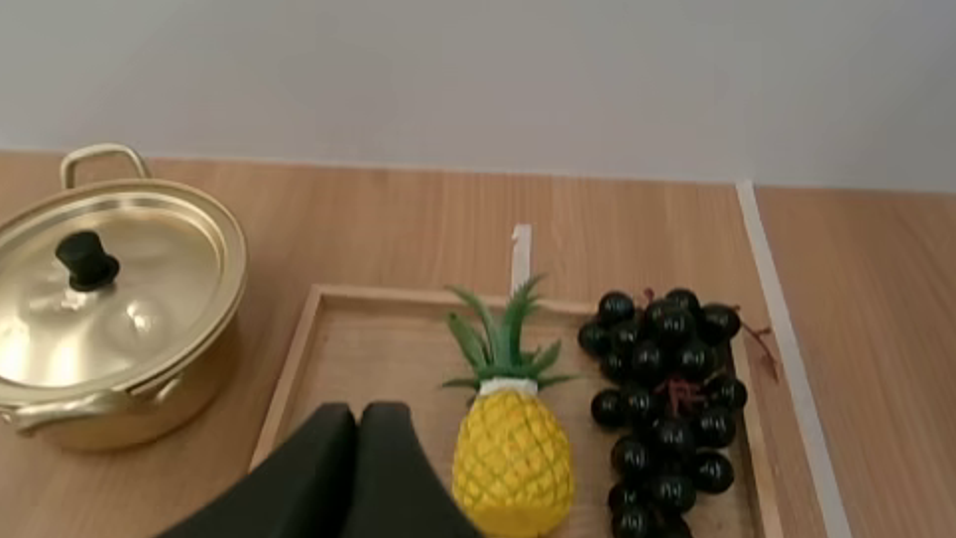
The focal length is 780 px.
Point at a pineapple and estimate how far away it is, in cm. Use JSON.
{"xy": [510, 469], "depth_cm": 34.1}
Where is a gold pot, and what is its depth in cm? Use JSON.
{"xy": [70, 320], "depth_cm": 40.1}
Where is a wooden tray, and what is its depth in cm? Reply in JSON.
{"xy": [365, 344], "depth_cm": 46.6}
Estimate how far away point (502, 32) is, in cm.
51.5
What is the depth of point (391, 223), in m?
0.559
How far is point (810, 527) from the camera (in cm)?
38.3
